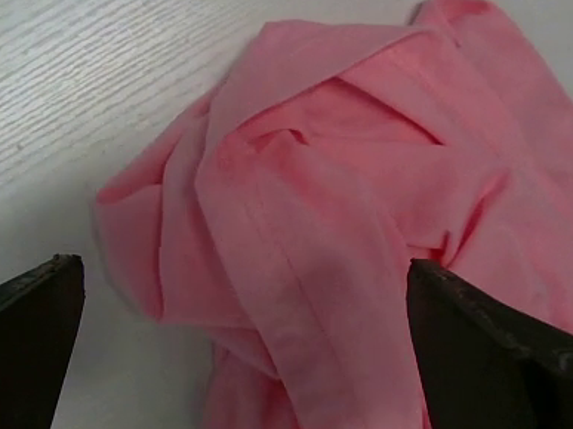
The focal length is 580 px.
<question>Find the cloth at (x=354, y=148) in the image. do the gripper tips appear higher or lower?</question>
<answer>The gripper tips are lower in the image.</answer>
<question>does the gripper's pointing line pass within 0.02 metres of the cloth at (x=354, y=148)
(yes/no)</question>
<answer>No.</answer>
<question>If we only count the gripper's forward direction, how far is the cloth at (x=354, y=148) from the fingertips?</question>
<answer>The cloth at (x=354, y=148) is 72 millimetres ahead.</answer>
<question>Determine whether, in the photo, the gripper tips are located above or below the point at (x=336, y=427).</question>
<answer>In the photo, the gripper tips are above the point at (x=336, y=427).</answer>
